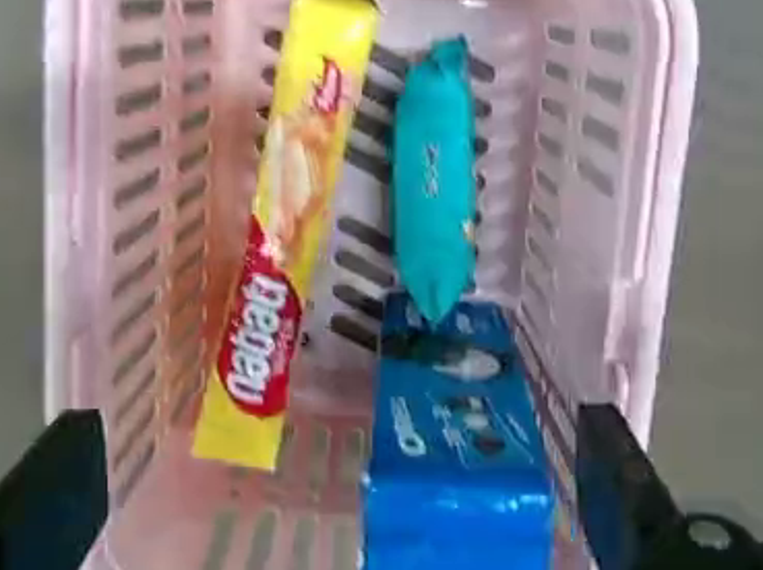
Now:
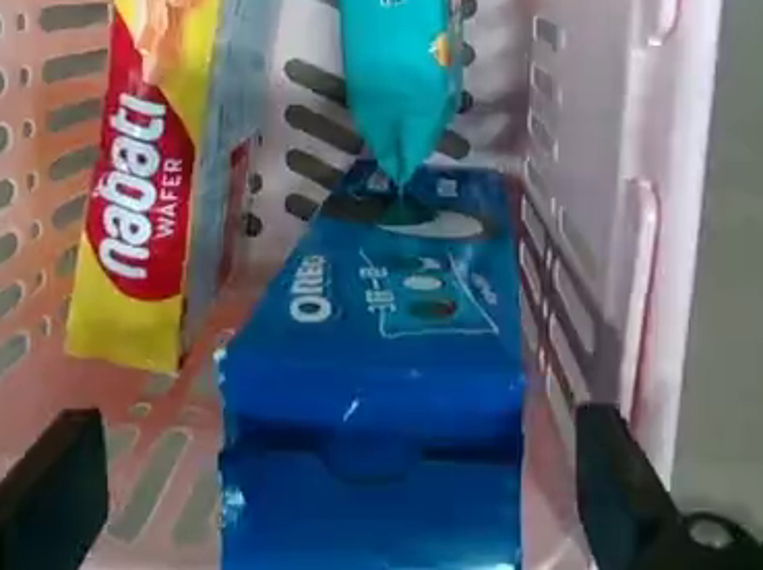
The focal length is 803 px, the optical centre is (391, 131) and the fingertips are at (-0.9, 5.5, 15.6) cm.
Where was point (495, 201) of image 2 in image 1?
[500, 334]
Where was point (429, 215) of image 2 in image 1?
[459, 352]
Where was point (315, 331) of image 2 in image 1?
[421, 463]
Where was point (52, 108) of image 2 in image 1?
[176, 266]
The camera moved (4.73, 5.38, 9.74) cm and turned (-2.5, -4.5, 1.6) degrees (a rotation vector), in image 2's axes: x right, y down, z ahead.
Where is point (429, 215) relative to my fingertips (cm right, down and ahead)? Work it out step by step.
In image 1: (459, 352)
Lens distortion: small
With the camera's turn undone = (459, 352) rotated by (2.5, 4.5, -1.6) degrees = (528, 314)
Disparity in x = 528 - 429 = 99 px
Pixels from centre = 528 - 391 = 137 px
Depth = (focal length * move right - pixels from centre * move ahead) / disparity = (803 * 4.73 - 137 * 9.74) / 99 = (3798.19 - 1334.38) / 99 = 2463.81 / 99 = 24.9 cm
Right of the camera = (x - centre x) * depth / focal length = (429 - 391) * 24.9 / 803 = 1.2 cm
Down from the camera = (y - centre y) * depth / focal length = (215 - 131) * 24.9 / 803 = 2.6 cm
From the fingertips = (right, down, depth) - fingertips = (1.2, 2.6, 24.9) - (-0.9, 5.5, 15.6) = (2.1, -2.9, 9.3) cm
Between the fingers? no
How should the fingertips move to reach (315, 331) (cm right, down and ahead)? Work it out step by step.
In image 1: (421, 463)
Lens distortion: small
With the camera's turn undone = (421, 463) rotated by (2.5, 4.5, -1.6) degrees = (492, 423)
Disparity in x = 492 - 315 = 177 px
Pixels from centre = 492 - 391 = 101 px
Depth = (focal length * move right - pixels from centre * move ahead) / disparity = (803 * 4.73 - 101 * 9.74) / 177 = (3798.19 - 983.74) / 177 = 2814.45 / 177 = 15.9 cm
Right of the camera = (x - centre x) * depth / focal length = (315 - 391) * 15.9 / 803 = -1.5 cm
Down from the camera = (y - centre y) * depth / focal length = (331 - 131) * 15.9 / 803 = 4.0 cm
From the fingertips = (right, down, depth) - fingertips = (-1.5, 4.0, 15.9) - (-0.9, 5.5, 15.6) = (-0.6, -1.5, 0.3) cm
Between the fingers? maybe
